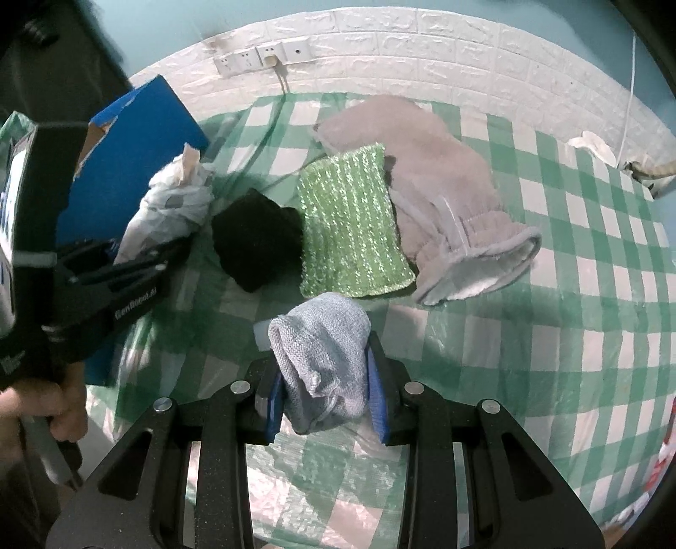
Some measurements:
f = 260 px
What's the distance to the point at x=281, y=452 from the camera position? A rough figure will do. 5 inches
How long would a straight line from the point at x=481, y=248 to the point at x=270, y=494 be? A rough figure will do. 7 inches
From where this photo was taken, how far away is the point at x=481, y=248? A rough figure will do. 4 inches
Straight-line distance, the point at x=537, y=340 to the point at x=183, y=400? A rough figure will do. 11 inches
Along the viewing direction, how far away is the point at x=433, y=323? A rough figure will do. 6 inches
